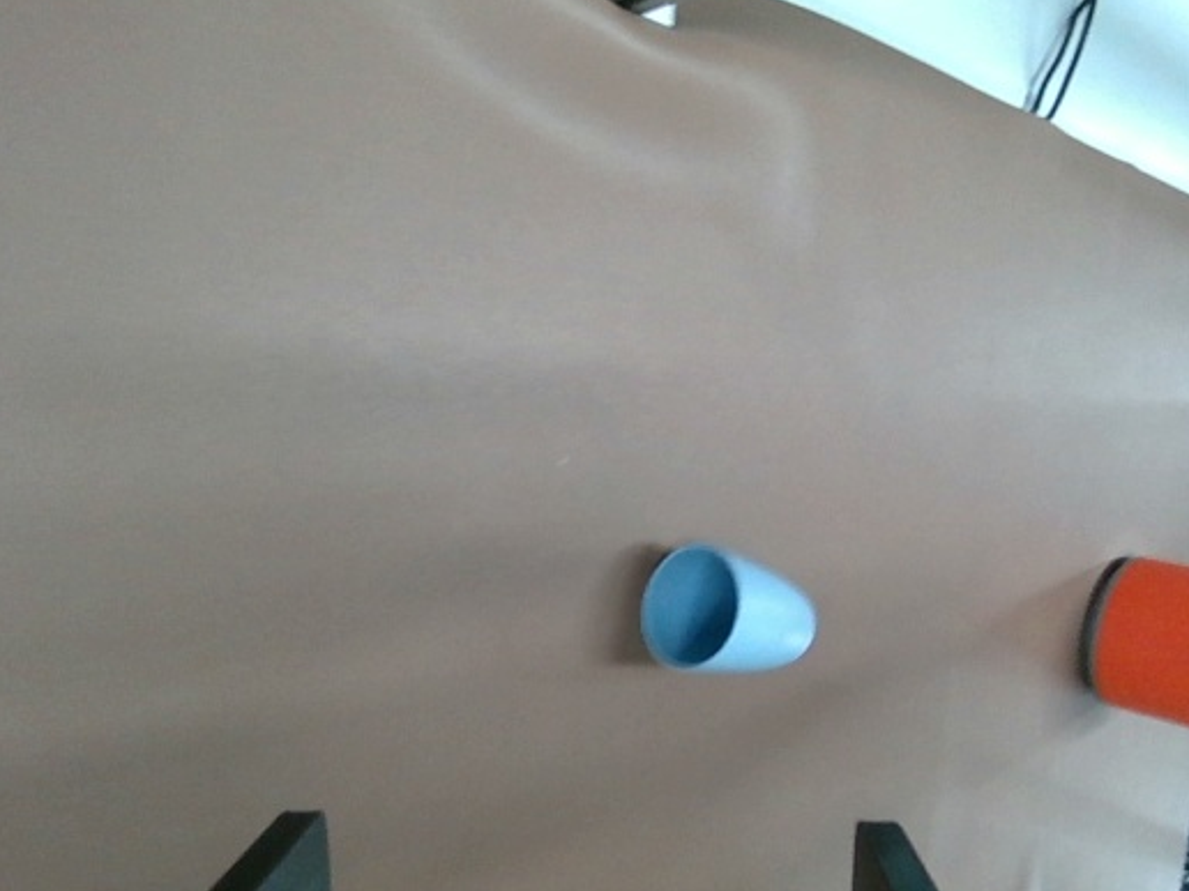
Q1. How much distance separates the camera from the small light-blue plastic cup near 710,620? (Unit: cm) Answer in a sentence.
A1. The small light-blue plastic cup near 710,620 sits about 59.7 cm away.

Q2. For a two-finger grasp, how wide is the small light-blue plastic cup near 710,620? (Unit: cm) Answer in a sentence.
A2. It's about 7.6 cm across.

